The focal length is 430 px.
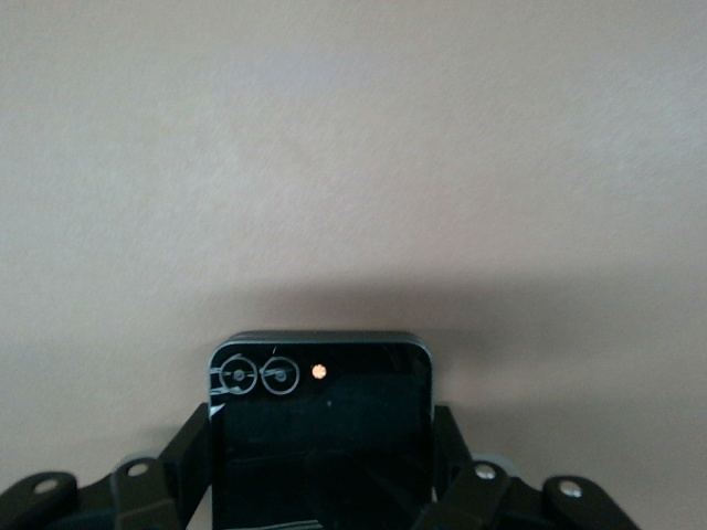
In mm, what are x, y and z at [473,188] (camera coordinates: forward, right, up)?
(153, 42, 28)

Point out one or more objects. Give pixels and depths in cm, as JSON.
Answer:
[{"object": "small black folded phone", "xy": [320, 425], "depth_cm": 13.9}]

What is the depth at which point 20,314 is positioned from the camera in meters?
0.150

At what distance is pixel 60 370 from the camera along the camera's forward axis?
0.496ft

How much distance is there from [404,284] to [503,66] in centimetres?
8.5

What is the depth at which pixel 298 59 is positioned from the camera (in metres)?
0.149

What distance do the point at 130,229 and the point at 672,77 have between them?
201 millimetres

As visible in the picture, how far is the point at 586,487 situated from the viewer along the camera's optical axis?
0.328ft

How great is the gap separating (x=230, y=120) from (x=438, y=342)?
0.354 ft

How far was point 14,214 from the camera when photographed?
5.86 inches

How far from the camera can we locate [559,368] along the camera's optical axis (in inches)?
6.13

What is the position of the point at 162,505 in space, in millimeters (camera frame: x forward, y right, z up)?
(93, -42, -52)

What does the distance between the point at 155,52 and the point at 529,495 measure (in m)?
0.180

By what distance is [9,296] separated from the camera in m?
0.150

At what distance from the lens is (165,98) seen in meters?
0.149
